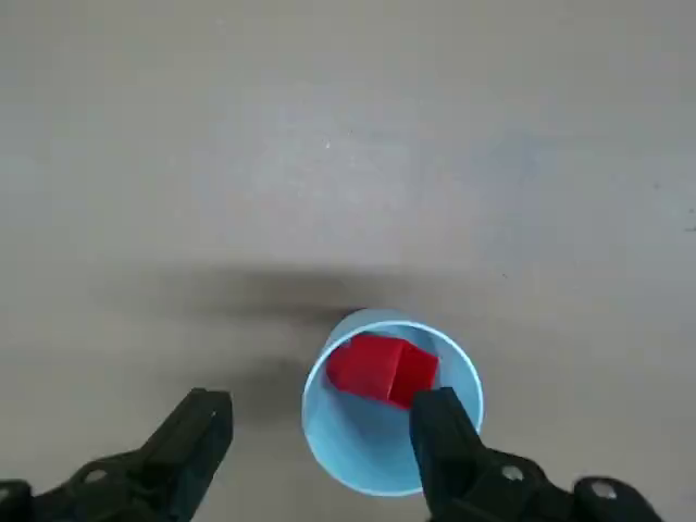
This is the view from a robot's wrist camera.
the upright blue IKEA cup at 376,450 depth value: 20.2 centimetres
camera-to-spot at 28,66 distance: 22.8 centimetres
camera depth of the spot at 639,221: 26.0 centimetres
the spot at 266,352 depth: 25.1 centimetres
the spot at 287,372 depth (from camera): 25.3 centimetres
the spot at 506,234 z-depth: 25.5 centimetres
